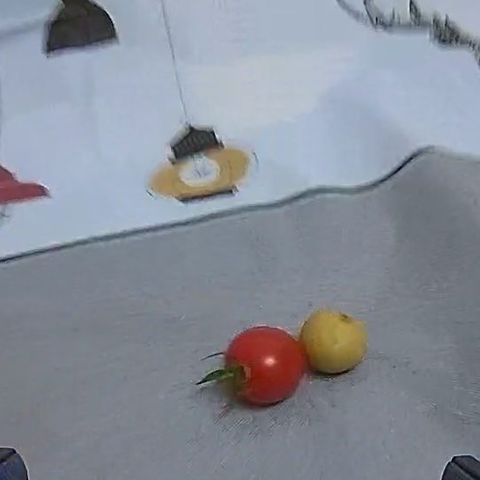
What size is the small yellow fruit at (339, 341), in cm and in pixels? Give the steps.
Real size ≈ 2.6 cm
Edges: (300, 341), (366, 341)
Size in the image = 366 - 300 = 66 px
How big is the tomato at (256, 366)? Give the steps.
Real size ≈ 3.0 cm
Edges: (243, 400), (273, 327)
Size in the image = √((273 - 243)² + (400 - 327)²) = 79 px
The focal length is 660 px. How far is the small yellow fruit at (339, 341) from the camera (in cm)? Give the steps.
Depth = focal length · real size / size in the image = 660 · 2.6 / 66 = 26.0 cm
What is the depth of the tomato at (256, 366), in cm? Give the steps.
Depth = focal length · real size / size in the image = 660 · 3.0 / 79 = 25.1 cm
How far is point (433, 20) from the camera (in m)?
0.444
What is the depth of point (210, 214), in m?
0.344
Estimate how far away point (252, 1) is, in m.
0.458
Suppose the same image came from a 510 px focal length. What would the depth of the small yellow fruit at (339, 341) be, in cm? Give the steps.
Depth = focal length · real size / size in the image = 510 · 2.6 / 66 = 20.1 cm
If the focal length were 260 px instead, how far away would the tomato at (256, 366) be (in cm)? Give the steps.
Depth = focal length · real size / size in the image = 260 · 3.0 / 79 = 9.9 cm
